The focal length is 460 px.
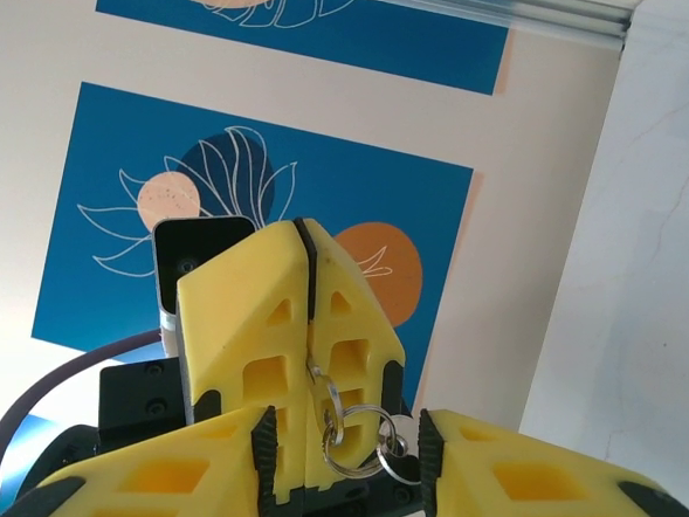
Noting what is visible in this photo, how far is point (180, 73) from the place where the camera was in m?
0.700

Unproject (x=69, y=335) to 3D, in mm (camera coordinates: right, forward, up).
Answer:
(-440, 726, -123)

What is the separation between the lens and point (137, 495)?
0.196ft

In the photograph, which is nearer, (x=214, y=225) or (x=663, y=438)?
(x=214, y=225)

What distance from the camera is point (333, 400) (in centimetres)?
10.2

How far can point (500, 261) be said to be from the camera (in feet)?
2.188

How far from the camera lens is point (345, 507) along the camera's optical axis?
0.442ft

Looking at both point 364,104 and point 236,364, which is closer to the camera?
point 236,364

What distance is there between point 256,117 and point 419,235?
0.987 feet

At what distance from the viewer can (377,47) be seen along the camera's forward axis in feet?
2.215

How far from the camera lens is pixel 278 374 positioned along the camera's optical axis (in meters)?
0.099

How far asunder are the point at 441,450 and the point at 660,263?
403 mm

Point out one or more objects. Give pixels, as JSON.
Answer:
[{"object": "key ring", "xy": [355, 445]}]

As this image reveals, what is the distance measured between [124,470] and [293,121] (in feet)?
2.191

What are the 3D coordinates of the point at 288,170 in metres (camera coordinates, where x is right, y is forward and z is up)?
(-0.084, 0.691, 0.132)

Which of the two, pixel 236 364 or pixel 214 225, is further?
pixel 214 225

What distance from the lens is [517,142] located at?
0.662m

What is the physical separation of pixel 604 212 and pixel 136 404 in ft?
1.720
